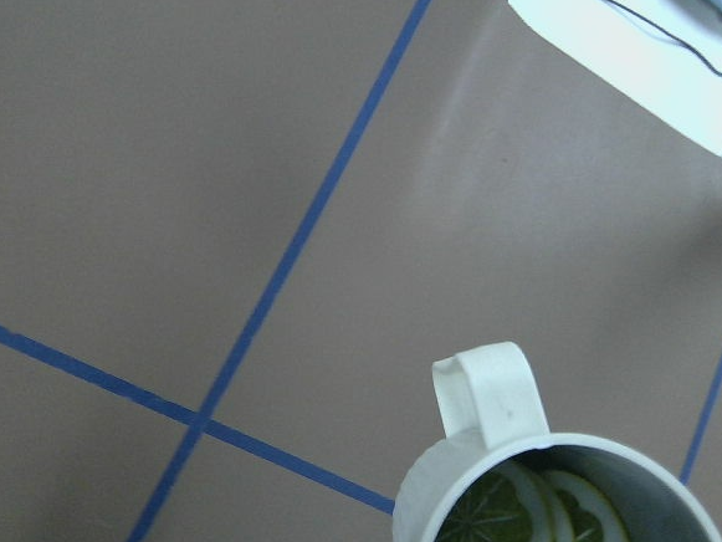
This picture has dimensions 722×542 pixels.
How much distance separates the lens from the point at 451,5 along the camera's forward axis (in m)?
0.452

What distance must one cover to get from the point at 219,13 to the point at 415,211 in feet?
0.649

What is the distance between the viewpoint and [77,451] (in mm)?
363

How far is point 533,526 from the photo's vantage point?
6.44 inches

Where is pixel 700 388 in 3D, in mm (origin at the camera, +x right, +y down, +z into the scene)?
(280, 97, 468)

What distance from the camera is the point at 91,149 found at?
385 mm

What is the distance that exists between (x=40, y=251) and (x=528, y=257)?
1.122 feet

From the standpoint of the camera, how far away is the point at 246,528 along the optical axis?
1.247ft

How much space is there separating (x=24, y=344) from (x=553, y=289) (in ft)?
1.218

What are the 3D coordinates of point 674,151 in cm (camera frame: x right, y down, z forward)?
(26.6, -10.2, 48.5)

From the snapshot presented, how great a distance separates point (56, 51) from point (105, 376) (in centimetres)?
21.6

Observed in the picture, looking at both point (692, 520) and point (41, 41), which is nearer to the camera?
point (692, 520)

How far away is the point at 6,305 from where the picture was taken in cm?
36.4

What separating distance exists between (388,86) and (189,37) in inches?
5.69

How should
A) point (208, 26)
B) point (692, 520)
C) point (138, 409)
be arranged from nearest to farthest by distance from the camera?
1. point (692, 520)
2. point (138, 409)
3. point (208, 26)

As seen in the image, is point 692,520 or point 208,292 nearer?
point 692,520

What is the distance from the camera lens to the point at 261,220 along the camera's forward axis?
404mm

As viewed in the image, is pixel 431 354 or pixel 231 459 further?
pixel 431 354

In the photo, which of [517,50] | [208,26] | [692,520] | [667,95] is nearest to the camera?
[692,520]

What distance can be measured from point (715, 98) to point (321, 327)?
0.406 m

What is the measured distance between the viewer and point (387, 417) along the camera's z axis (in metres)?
0.409

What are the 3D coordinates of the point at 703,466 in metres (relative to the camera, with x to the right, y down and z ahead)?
(0.280, 0.160, 0.462)

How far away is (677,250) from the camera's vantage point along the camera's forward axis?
18.77 inches
